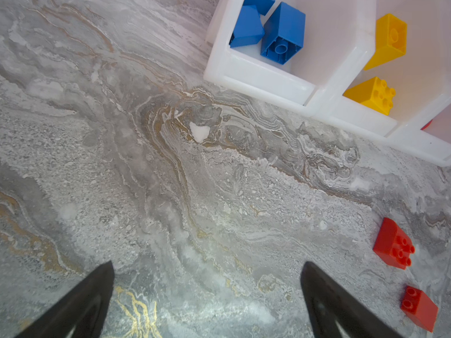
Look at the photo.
Prompt: If I tell the robot to shift its gripper rightward in the camera frame, will that help it reach the yellow lego near column 390, row 26?
Response: yes

Prompt: Is a rightward sweep from the image centre the one that risks meeting the red lego near column 392, row 247?
Response: yes

Prompt: Suppose the image is cut in two down the middle and only the left piece is saved. Is the yellow lego near column 390, row 26 in the saved piece?
Response: no

Prompt: Which way, left or right in the image, would the red lego near column 392, row 247 be shoved if the blue lego near column 285, row 25 were pushed straight into it?
Response: right

Prompt: If you crop this photo a little at a time from the top edge, which of the yellow lego near column 390, row 26 or the red lego near column 392, row 247 gets cut off first?
Response: the yellow lego

